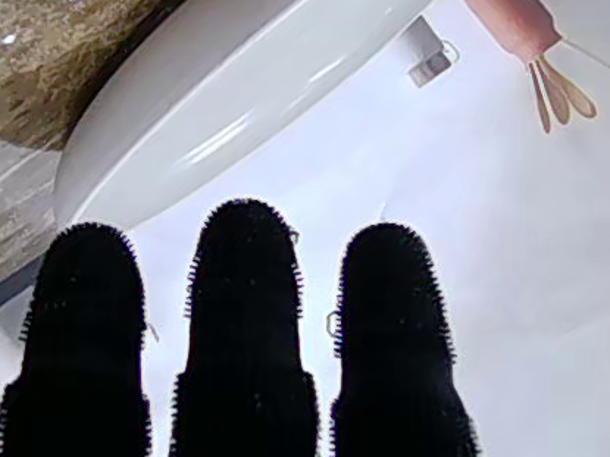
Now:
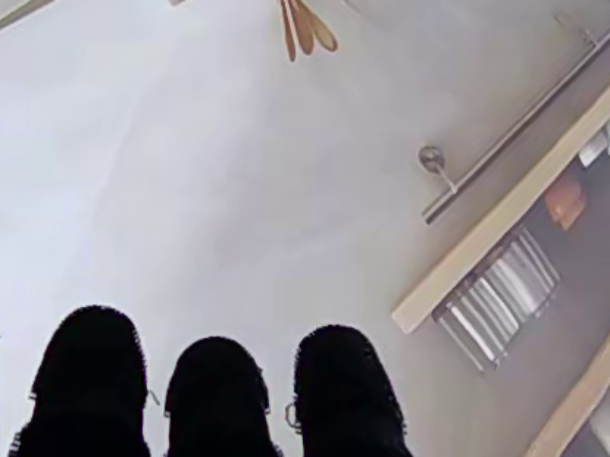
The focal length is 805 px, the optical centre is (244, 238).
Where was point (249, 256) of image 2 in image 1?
[513, 342]
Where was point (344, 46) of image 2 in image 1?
[604, 111]
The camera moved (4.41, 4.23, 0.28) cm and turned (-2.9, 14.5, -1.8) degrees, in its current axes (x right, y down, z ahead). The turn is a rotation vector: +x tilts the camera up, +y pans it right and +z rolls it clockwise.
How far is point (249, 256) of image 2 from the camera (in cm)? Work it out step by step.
In image 1: (513, 342)
Lens distortion: small
Without the rotation = (513, 342) rotated by (2.9, -14.5, 1.8) degrees = (297, 301)
Parallax in x = 297 - 249 = 48 px
Pixels from centre = 297 - 244 = 53 px
Depth = (focal length × move right - pixels from centre × move ahead) / parallax = (805 × 4.41 - 53 × 0.28) / 48 = (3550.05 - 14.84) / 48 = 3535.21 / 48 = 73.7 cm
